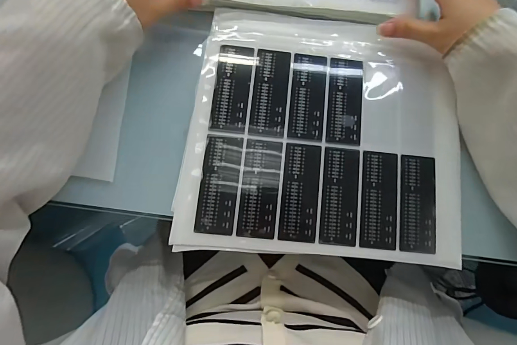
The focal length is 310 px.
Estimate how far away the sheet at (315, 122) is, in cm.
31.9
